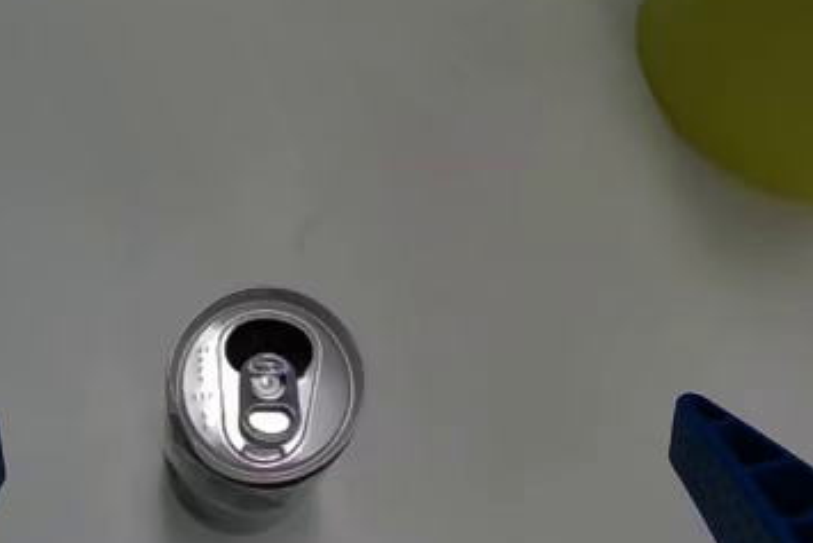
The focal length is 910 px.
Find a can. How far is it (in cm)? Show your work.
Location: (259, 402)
Edge pixels: (169, 406), (357, 412)
Size in the image = sqrt((357 - 169)^2 + (412 - 406)^2) = 188 px
Physical size: about 4.8 cm
Distance from the camera = focal length * physical size / size in the image = 910 * 4.8 / 188 = 23.2 cm
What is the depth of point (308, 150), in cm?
39.0
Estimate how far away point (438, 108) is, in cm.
41.2
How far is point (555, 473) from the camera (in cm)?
34.0
